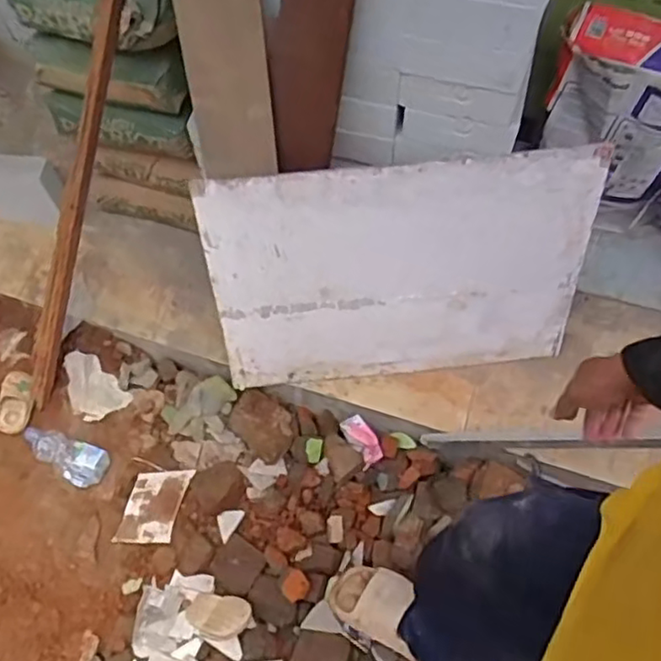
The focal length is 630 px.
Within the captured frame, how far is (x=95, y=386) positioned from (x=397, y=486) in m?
0.773

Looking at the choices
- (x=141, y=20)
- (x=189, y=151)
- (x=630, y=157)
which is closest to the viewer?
(x=141, y=20)

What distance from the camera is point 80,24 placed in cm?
120.9

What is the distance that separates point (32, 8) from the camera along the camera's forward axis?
3.959 ft

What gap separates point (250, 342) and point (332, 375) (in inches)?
8.92

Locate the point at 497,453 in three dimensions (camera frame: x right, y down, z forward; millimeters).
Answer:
(380, 280, 1470)

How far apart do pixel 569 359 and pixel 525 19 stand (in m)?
0.896

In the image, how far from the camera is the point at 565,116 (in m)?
1.647

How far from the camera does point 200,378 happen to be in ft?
5.312

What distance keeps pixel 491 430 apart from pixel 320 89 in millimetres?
829

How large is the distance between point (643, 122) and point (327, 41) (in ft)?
2.839

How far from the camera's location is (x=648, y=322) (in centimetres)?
163.0

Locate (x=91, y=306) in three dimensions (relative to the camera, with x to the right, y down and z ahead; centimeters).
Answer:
(-62.7, -6.2, 164.0)

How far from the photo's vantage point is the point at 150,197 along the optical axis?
5.503ft

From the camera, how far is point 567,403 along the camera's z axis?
744 mm

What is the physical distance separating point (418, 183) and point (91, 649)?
3.725 feet

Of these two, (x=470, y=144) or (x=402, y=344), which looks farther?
(x=402, y=344)

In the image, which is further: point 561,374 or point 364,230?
point 561,374

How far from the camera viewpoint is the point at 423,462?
1534mm

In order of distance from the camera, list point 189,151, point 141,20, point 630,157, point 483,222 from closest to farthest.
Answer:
point 141,20 → point 483,222 → point 189,151 → point 630,157

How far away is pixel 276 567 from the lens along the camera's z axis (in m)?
1.398

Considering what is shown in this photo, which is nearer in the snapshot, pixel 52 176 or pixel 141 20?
pixel 141 20

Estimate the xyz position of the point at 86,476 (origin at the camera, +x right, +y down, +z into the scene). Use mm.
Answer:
(-558, 332, 1440)
